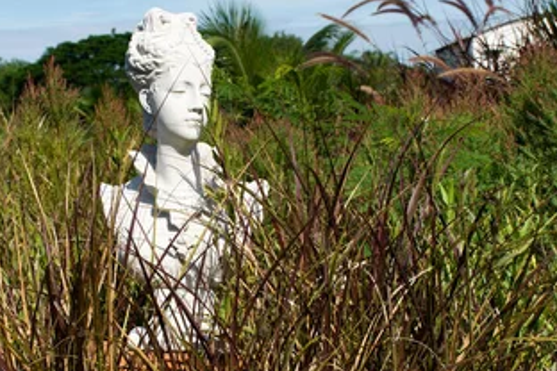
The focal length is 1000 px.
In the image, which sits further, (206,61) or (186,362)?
(206,61)

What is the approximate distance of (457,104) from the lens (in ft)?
26.1

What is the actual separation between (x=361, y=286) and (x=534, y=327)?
1.65ft

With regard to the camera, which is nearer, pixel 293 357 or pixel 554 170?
pixel 293 357

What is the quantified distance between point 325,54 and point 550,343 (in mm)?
6659

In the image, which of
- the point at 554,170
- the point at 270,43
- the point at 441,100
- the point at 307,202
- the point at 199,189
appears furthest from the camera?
the point at 270,43

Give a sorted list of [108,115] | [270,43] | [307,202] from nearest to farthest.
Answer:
[307,202] → [108,115] → [270,43]

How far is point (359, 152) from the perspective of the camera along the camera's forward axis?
243 inches

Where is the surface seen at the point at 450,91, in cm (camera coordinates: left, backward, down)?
(-173, -1032, -94)

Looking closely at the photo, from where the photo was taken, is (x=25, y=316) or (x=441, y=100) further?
(x=441, y=100)

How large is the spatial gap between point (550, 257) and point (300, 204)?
0.82 m

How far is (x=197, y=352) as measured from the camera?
243 centimetres

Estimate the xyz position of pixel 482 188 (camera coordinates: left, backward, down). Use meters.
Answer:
(-1.04, -5.21, 0.02)

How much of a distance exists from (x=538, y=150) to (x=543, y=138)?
0.11 metres

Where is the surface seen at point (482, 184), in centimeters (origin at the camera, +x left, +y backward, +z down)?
(-111, -557, 0)

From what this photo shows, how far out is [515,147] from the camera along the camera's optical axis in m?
6.28

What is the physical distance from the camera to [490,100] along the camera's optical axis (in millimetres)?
8956

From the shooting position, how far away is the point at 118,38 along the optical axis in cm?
3039

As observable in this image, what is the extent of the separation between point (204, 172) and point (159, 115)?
0.30m

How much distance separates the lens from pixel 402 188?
290 centimetres

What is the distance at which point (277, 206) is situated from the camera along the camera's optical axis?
3.70 m

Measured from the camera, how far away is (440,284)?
264 cm

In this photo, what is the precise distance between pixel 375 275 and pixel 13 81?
26.0 meters
